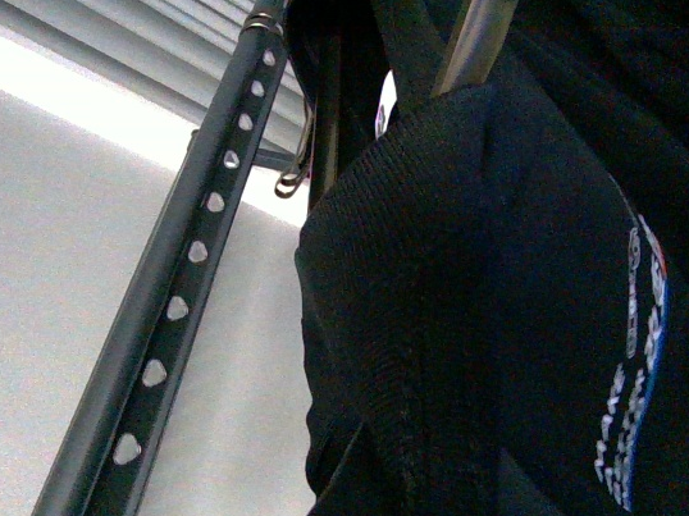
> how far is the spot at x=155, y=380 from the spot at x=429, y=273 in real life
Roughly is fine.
It comes to 372 mm.
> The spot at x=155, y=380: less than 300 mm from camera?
no
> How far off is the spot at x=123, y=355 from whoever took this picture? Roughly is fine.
It's about 371 mm away.
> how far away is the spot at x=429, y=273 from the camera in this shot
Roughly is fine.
Somewhere near 65 mm.
